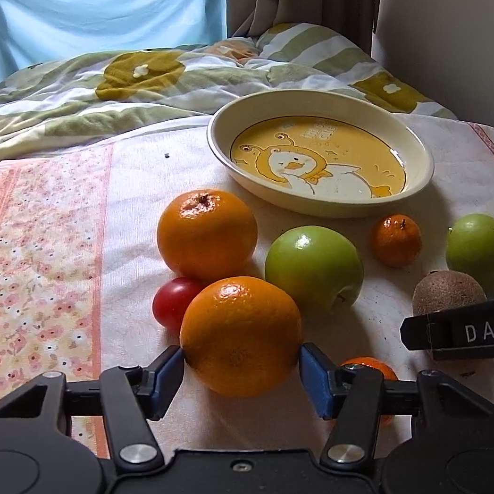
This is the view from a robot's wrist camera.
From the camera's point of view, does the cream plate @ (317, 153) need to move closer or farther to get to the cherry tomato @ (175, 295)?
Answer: closer
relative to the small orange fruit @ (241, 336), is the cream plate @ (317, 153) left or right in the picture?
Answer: right
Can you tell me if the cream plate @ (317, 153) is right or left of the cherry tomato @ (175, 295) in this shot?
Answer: right
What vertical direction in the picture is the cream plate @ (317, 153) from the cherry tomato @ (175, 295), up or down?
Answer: up
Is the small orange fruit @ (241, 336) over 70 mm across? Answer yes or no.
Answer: No
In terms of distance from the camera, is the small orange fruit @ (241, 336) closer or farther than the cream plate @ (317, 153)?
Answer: closer
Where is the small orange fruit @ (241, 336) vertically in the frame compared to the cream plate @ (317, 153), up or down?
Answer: down
